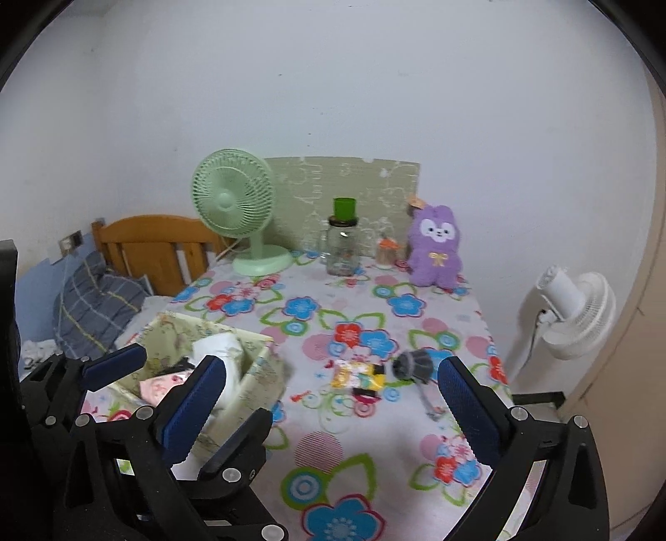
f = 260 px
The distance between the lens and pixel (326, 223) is 0.733 metres.
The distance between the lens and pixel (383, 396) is 0.332 metres.
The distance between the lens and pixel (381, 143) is 0.591 metres.
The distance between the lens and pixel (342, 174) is 0.654 metres.
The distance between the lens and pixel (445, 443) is 0.257 metres.
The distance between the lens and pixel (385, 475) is 0.230 metres.
